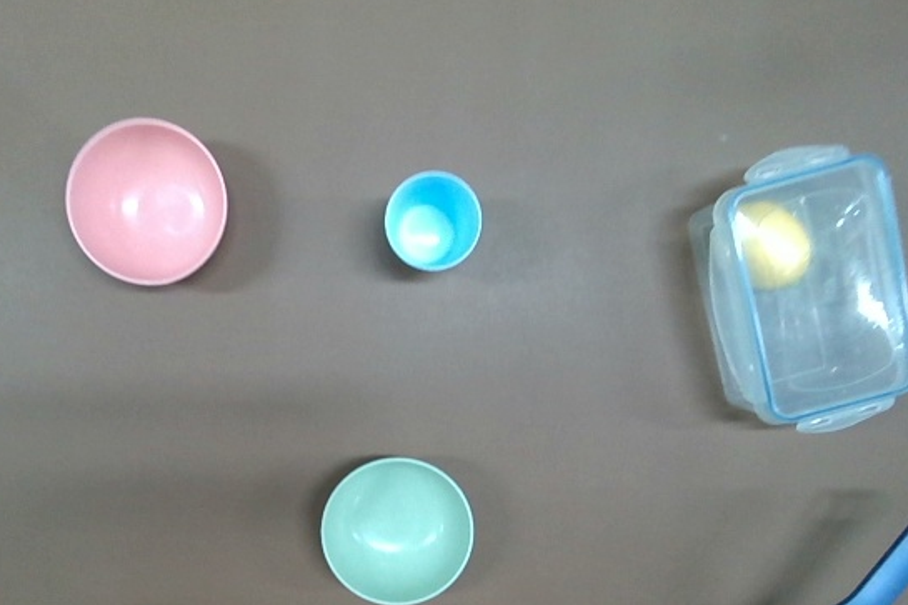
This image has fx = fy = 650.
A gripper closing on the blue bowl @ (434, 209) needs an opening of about 8.1 cm.
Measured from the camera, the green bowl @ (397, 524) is 61.3 cm away.
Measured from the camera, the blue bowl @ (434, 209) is 57.7 cm away.
